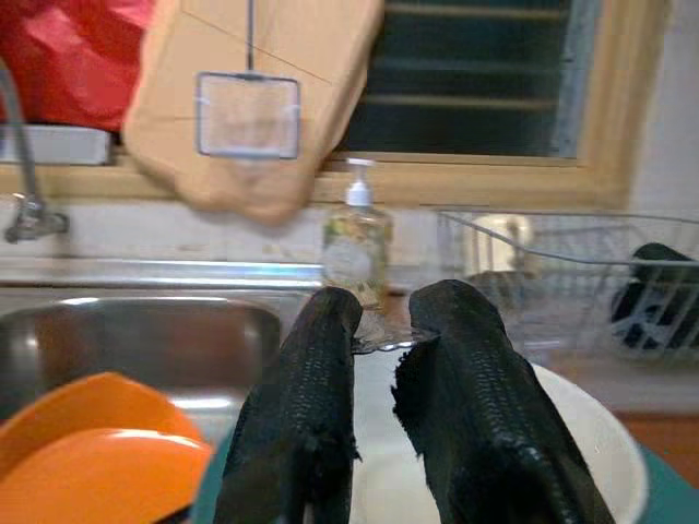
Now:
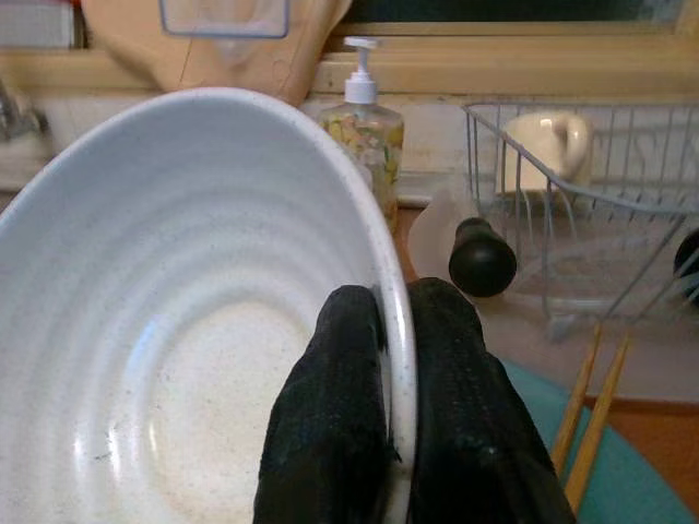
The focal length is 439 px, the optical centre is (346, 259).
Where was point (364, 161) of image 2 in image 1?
[364, 249]
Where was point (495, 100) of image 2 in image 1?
[456, 209]
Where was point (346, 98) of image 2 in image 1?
[348, 202]
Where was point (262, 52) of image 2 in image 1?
[273, 170]
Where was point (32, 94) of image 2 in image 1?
[60, 202]
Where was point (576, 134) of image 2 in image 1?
[523, 228]
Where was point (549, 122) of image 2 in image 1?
[501, 221]
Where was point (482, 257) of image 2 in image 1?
hidden
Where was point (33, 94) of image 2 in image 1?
[61, 202]
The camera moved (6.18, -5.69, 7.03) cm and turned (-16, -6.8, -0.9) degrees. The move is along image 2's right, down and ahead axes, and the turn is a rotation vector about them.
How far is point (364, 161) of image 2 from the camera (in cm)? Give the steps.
Match in image 1: (364, 249)
Lens distortion: small
Corrected for the turn = (364, 249) rotated by (16, 6.8, 0.9) degrees = (420, 122)
Disparity in x = 420 − 364 = 56 px
Pixels from centre = 420 − 346 = 74 px
Depth = (focal length × move right − pixels from centre × move ahead) / disparity = (439 × 6.18 − 74 × 7.03) / 56 = (2713.02 − 520.22) / 56 = 2192.8 / 56 = 39.2 cm
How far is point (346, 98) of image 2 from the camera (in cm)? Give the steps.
Match in image 1: (348, 202)
Lens distortion: small
Corrected for the turn = (348, 202) rotated by (16, 6.8, 0.9) degrees = (405, 68)
Disparity in x = 405 − 346 = 59 px
Pixels from centre = 405 − 346 = 59 px
Depth = (focal length × move right − pixels from centre × move ahead) / disparity = (439 × 6.18 − 59 × 7.03) / 59 = (2713.02 − 414.77) / 59 = 2298.25 / 59 = 39.0 cm
